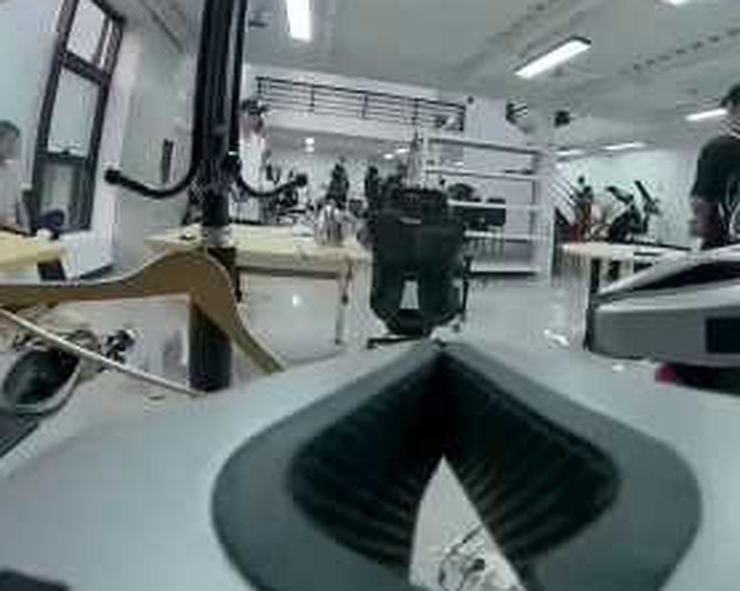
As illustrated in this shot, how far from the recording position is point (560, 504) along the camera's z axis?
0.243 ft

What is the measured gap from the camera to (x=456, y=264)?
2.218 metres

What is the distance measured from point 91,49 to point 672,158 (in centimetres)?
631.0

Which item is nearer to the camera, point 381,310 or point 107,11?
point 381,310

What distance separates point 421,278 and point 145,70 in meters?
3.617

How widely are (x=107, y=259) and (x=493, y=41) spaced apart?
15.261 feet

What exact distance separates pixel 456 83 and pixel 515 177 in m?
1.241

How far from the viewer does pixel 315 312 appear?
11.055 feet

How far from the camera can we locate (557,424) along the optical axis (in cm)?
7.1

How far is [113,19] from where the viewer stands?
3.080m

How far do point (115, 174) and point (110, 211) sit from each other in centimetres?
410.6

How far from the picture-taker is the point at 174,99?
4.026 metres

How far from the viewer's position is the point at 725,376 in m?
0.161

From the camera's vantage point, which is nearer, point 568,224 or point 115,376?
point 115,376

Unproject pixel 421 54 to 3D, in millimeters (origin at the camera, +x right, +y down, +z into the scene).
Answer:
(537, -2726, 3992)

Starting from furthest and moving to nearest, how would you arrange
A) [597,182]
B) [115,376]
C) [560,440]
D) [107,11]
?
1. [597,182]
2. [107,11]
3. [115,376]
4. [560,440]

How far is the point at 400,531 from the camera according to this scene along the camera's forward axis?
0.353ft

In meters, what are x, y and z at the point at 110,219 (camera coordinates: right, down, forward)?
(-2.632, -0.606, 3.808)

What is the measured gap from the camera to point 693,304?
14.8 centimetres

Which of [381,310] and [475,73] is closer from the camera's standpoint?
[381,310]

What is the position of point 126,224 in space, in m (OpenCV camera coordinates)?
(-2.492, -0.578, 3.895)

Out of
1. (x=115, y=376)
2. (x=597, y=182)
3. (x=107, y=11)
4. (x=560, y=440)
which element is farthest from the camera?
(x=597, y=182)

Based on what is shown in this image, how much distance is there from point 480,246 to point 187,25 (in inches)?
168.19
